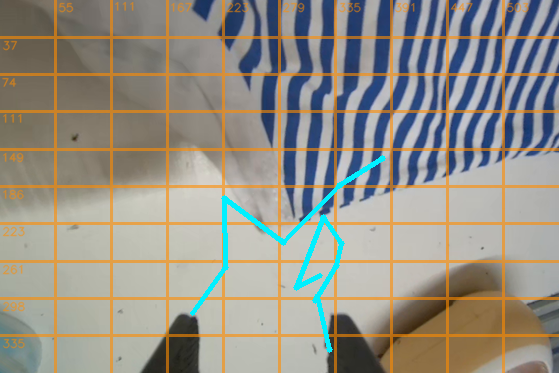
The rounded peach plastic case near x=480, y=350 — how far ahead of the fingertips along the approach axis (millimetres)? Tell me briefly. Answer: 50 mm along the approach axis.
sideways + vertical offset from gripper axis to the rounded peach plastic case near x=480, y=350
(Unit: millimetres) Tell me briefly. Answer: Shift it 110 mm to the right and 81 mm down.
